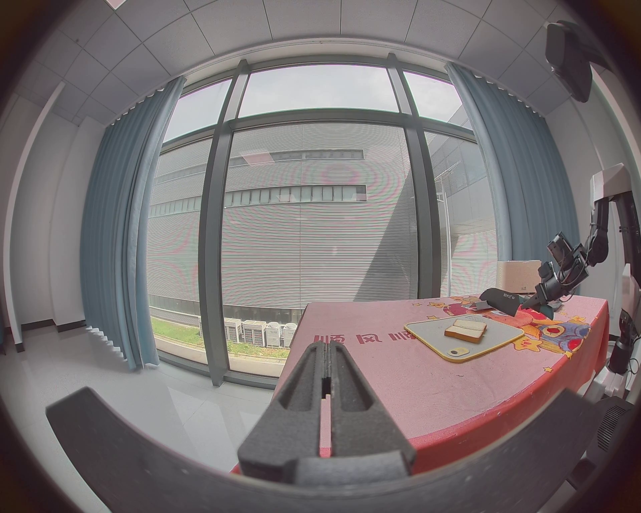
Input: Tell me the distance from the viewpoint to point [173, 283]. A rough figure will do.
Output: 113 centimeters
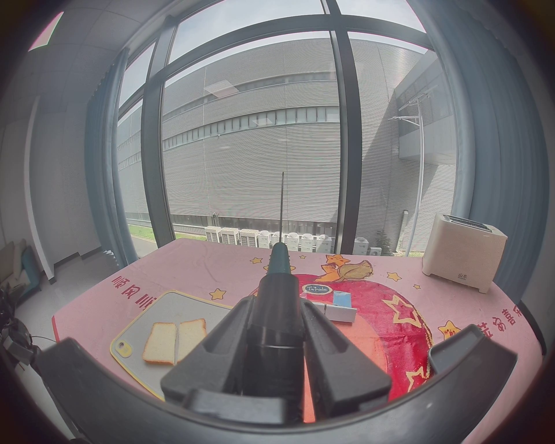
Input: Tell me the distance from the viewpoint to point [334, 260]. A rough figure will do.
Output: 42 centimeters
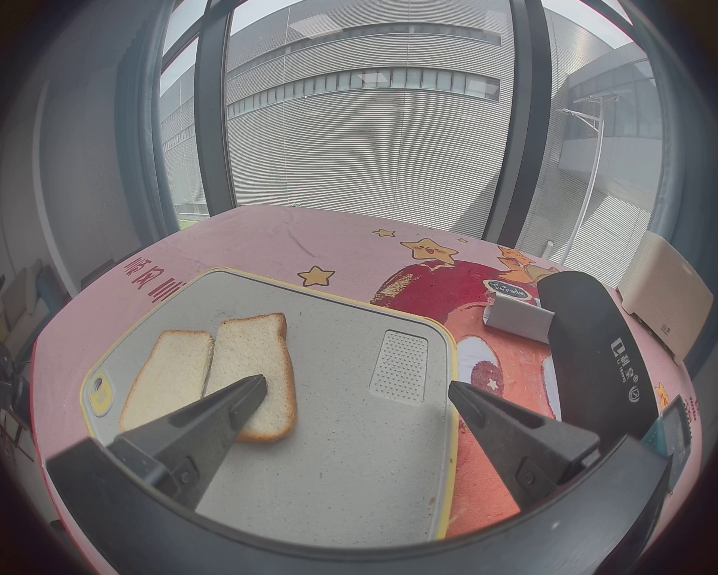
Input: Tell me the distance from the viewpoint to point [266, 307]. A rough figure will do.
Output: 15 centimeters
